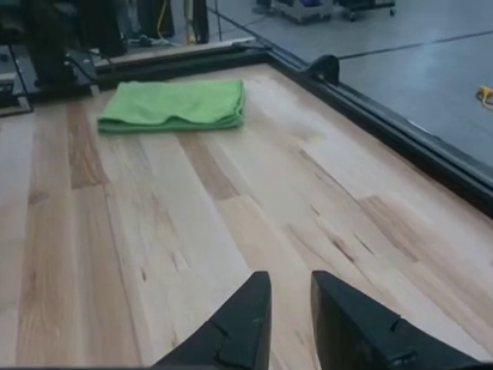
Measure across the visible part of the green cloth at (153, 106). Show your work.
True span ≈ 18.9 cm
Opposite edges: (106, 108), (242, 103)
Span in the image = √((242 − 106)² + (108 − 103)²) = 136 px
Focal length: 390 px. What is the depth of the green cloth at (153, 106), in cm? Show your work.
Depth = focal length × true span ÷ span in the image = 390 × 18.9 ÷ 136 = 54.2 cm
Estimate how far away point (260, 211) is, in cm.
37.7
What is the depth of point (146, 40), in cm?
337.2
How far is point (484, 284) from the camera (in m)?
0.30
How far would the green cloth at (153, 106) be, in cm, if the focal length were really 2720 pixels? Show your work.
Depth = focal length × true span ÷ span in the image = 2720 × 18.9 ÷ 136 = 378.0 cm
